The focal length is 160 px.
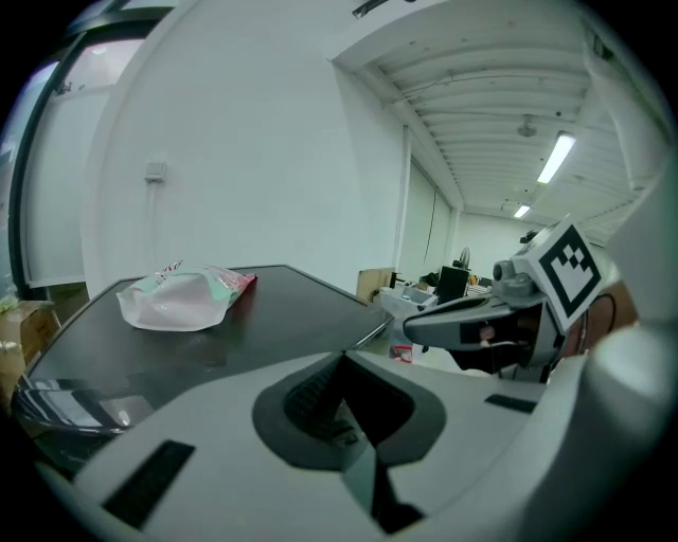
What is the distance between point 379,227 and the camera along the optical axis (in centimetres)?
148.1

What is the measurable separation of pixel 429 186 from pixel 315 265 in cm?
282.1

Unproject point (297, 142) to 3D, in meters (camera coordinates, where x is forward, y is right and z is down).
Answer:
(0.765, -0.243, -0.763)

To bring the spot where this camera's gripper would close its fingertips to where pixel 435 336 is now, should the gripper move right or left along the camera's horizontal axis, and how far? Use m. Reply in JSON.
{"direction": "right", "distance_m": 0.070}

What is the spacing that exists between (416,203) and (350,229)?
170.8 cm

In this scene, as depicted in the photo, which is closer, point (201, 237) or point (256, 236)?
point (201, 237)

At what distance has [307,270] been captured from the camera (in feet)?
3.42

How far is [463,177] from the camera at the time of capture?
2.52 m

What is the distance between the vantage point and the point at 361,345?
0.19 metres

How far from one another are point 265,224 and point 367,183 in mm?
914

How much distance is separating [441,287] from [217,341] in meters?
2.67

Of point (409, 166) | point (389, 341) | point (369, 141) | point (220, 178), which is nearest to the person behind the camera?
point (389, 341)

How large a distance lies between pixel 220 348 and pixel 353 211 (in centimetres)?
121.9

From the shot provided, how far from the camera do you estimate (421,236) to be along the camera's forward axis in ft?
8.50

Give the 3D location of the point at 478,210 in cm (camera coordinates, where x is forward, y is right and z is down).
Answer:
(345.6, 389.6, -175.0)

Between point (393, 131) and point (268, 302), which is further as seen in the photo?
point (393, 131)

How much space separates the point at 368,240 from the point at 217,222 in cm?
114.3

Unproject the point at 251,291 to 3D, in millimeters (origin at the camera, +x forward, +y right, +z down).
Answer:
(327, -193, 42)

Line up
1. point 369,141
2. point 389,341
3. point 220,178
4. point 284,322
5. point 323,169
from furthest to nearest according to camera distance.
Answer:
point 369,141 → point 323,169 → point 220,178 → point 389,341 → point 284,322

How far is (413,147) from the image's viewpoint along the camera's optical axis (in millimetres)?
1769

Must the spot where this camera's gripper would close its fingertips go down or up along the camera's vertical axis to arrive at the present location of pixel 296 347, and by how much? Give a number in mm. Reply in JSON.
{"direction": "down", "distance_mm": 36}

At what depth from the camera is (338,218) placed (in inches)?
43.90

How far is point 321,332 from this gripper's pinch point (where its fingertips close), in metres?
0.11

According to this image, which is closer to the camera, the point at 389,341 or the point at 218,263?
the point at 389,341

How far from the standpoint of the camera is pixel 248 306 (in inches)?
10.25

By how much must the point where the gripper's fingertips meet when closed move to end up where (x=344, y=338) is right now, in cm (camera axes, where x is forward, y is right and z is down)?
(9.2, 0.0, 3.4)

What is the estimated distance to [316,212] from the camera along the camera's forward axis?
0.98 meters
